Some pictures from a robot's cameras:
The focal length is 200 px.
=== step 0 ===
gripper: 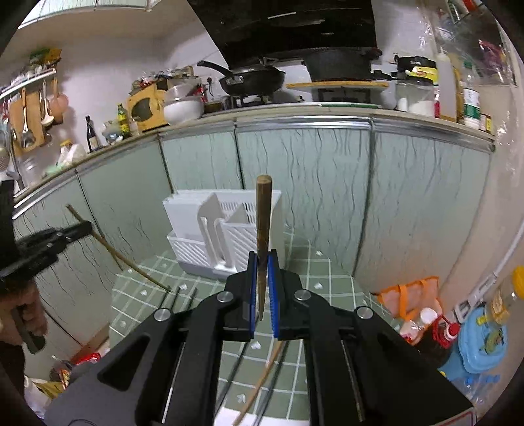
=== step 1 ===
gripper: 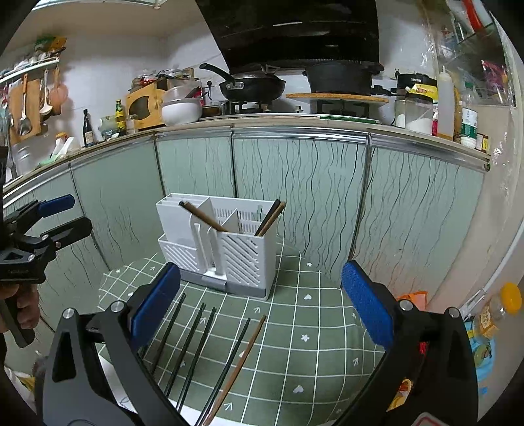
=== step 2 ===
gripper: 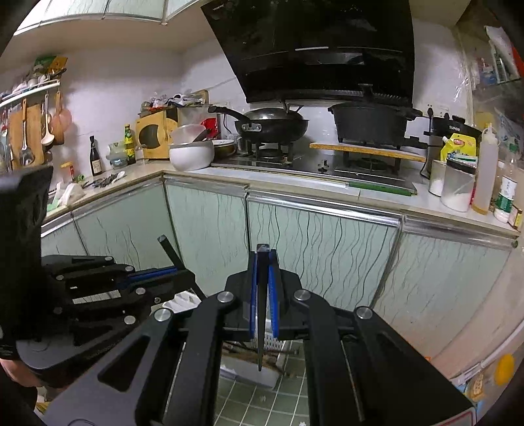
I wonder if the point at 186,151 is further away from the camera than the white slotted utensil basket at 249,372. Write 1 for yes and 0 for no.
1
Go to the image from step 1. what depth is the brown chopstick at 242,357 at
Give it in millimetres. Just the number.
264
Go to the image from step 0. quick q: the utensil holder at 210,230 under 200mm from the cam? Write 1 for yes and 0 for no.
0
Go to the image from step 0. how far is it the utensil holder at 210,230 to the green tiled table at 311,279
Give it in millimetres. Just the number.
235
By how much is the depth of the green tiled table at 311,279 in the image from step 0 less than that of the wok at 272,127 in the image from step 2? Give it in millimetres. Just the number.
298
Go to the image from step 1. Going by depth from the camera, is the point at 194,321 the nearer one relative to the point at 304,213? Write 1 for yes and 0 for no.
1
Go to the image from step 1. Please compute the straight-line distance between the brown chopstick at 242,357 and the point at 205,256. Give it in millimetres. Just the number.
204
